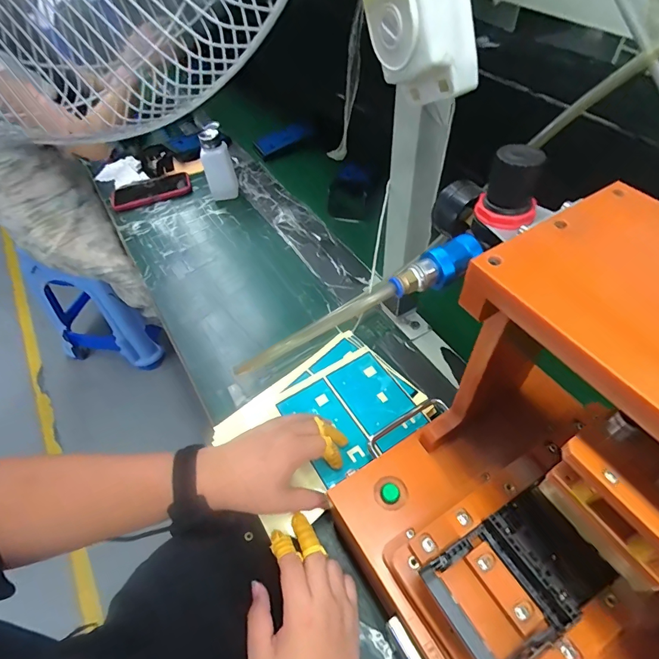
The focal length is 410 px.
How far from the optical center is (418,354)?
23.36 inches

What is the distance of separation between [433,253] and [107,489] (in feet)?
1.204

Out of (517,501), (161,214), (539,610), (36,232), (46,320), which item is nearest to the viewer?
(539,610)

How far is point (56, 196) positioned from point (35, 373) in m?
0.896

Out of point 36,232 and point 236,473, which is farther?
point 36,232

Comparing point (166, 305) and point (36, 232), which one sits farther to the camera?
point (36, 232)

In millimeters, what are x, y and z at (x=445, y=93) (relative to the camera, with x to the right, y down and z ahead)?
(93, -190, 332)

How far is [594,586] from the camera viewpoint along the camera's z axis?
0.284m

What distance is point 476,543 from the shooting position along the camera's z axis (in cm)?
30.4

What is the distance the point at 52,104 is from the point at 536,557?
110.5 centimetres

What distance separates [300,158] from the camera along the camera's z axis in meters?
0.996

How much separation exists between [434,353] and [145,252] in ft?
1.884

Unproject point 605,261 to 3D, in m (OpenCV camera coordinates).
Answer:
(0.145, -0.035, 0.216)

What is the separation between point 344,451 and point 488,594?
21.6 centimetres

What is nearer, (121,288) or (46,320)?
(121,288)

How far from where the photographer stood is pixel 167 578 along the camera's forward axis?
51.0 centimetres

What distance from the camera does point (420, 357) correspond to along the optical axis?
0.591m

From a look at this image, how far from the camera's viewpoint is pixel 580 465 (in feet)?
0.669

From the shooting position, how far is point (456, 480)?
0.366 meters

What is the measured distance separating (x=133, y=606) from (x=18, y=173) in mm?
1027

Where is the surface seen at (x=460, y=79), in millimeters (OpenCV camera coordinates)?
(102, -194, 320)

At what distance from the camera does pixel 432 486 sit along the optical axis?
1.207 ft

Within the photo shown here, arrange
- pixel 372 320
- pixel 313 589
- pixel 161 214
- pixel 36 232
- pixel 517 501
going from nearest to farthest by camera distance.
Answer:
pixel 517 501
pixel 313 589
pixel 372 320
pixel 161 214
pixel 36 232
